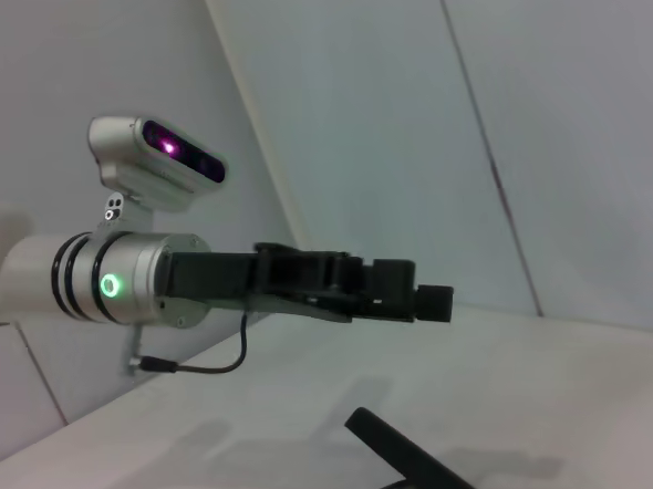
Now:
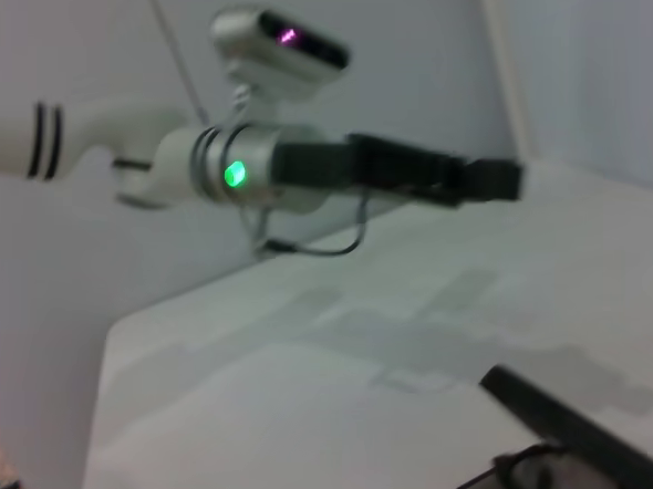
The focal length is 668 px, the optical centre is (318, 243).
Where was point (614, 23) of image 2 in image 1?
[365, 168]
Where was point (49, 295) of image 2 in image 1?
out of view
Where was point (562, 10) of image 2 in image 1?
[324, 161]
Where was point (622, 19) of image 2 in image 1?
[369, 164]
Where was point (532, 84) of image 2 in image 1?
[313, 226]
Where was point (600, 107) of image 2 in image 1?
[368, 238]
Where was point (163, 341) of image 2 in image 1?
out of view
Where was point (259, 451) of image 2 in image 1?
out of view
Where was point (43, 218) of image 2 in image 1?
out of view
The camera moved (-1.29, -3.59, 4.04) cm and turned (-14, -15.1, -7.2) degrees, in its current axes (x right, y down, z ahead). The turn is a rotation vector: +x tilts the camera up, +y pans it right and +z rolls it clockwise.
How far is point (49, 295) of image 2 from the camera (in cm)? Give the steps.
In image 1: out of view, so can't triangulate
Estimated depth ≈ 78.2 cm
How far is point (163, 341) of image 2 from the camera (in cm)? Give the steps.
In image 1: out of view, so can't triangulate
Estimated depth ≈ 72.4 cm
